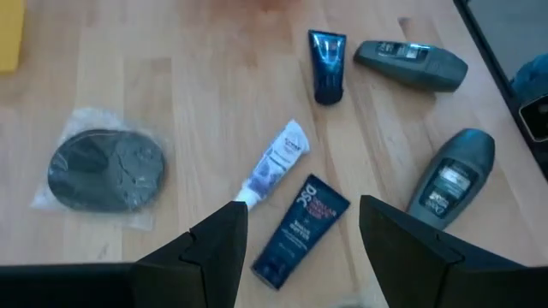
**In the tool frame, what's the up-or-down component of the offset to the dark-blue tube at (318, 206) from the tool axis, in cm? Return JSON. Positive means down.**
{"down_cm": 7.0}

**Are the gripper and the small white tube at (289, 145) aligned to within 4 centimetres? Return JSON.**
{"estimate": true}

**Before grasping the dark-blue tube at (318, 206), does the gripper need to go left? Return JSON.**
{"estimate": false}

**Distance from the jaw tips to the small white tube at (289, 145) along the approach axis, in cm? Return JSON.**
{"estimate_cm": 14.9}

